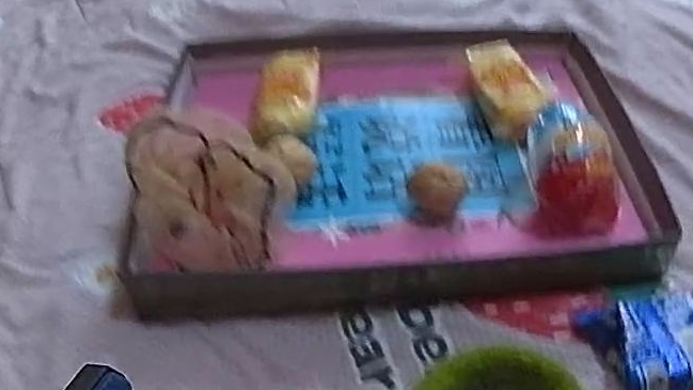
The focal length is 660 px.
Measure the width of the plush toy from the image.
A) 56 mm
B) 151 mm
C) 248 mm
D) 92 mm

D

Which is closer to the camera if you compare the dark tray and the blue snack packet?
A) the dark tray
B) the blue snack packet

B

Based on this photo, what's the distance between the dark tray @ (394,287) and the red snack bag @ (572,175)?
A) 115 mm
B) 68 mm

A

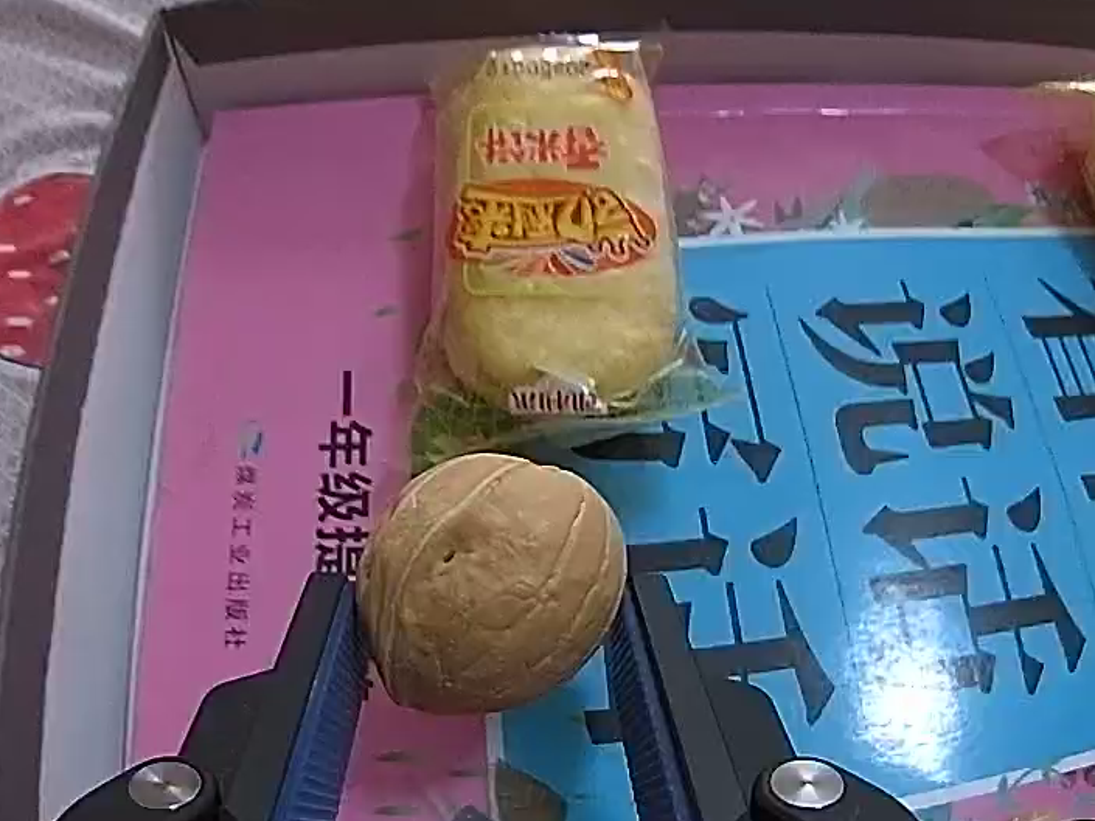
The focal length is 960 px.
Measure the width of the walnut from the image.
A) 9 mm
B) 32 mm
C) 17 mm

B

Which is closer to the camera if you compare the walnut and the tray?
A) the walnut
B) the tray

A

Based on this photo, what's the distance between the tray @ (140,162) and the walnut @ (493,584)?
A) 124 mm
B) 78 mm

A

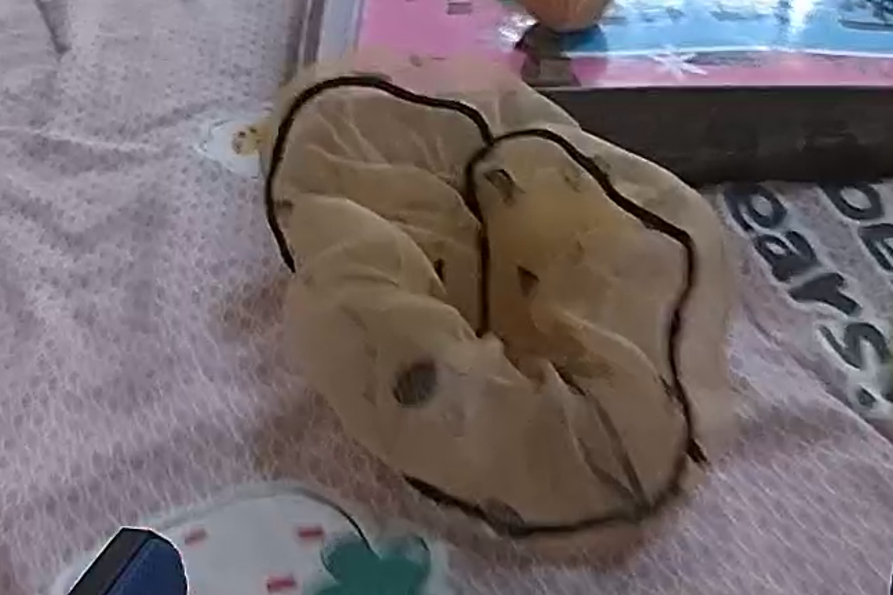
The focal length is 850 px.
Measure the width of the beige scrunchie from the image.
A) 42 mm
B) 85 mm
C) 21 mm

B

